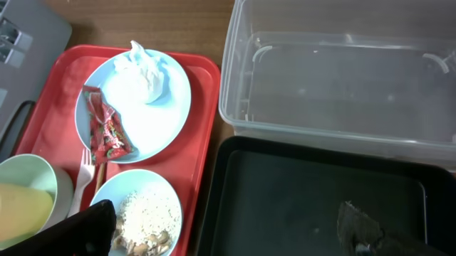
Operator: For the black tray @ (x=282, y=185), what's the left/right correction for the gripper? No need to be exact.
Robot: 74 mm to the right
Operator: What's the sideways correction so the jaws line up with the plate @ (x=152, y=121)? No need to be exact.
Robot: 112 mm to the left
Operator: Along the direction of approach, how far does the black tray @ (x=282, y=185) lie ahead of the tips? No need to be exact.
Robot: approx. 174 mm
Operator: depth of the plate @ (x=152, y=121)
No need to be exact.
Robot: approx. 351 mm
